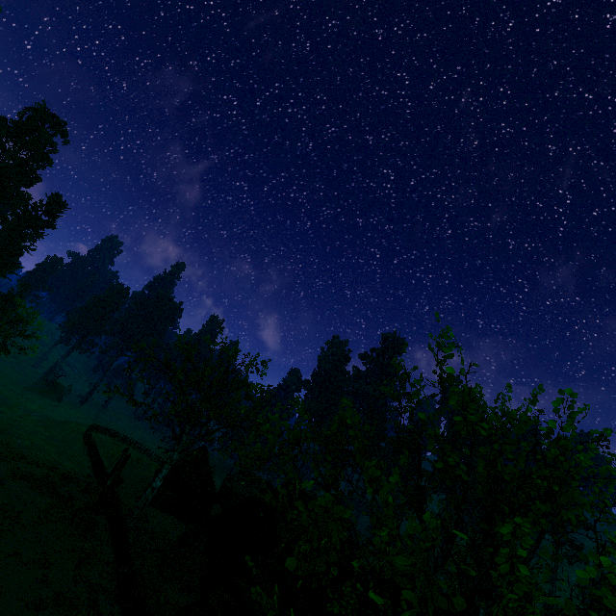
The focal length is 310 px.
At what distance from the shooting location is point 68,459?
33344mm

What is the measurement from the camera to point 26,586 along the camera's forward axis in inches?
591

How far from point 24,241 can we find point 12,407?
119ft

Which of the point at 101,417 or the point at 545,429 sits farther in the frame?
the point at 101,417

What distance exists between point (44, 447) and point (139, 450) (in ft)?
90.6

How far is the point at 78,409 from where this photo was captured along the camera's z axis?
69312 millimetres

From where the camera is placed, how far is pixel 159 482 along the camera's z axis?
23.9 metres

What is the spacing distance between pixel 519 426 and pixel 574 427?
5.65 ft

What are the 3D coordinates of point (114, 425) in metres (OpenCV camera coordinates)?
(-45.65, 27.75, 72.50)

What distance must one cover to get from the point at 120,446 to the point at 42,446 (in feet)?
74.3

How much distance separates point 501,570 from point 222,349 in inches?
1032

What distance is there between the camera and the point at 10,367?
2891 inches

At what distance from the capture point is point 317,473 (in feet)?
19.4

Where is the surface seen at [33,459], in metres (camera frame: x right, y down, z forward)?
(-24.48, 13.50, 27.44)

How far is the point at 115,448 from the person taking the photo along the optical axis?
166 feet

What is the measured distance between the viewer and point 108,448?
48.0 metres

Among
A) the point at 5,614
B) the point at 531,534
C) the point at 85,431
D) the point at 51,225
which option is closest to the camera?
the point at 531,534

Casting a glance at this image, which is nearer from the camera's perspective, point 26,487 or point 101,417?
point 26,487

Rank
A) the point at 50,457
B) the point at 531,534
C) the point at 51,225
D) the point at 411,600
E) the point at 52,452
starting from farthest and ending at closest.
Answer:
1. the point at 51,225
2. the point at 52,452
3. the point at 50,457
4. the point at 531,534
5. the point at 411,600

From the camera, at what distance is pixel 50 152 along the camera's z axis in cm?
6275

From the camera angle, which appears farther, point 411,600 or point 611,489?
point 611,489

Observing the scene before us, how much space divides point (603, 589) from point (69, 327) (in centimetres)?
9614

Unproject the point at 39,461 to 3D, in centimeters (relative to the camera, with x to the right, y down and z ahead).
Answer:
(-2421, 1386, 2781)
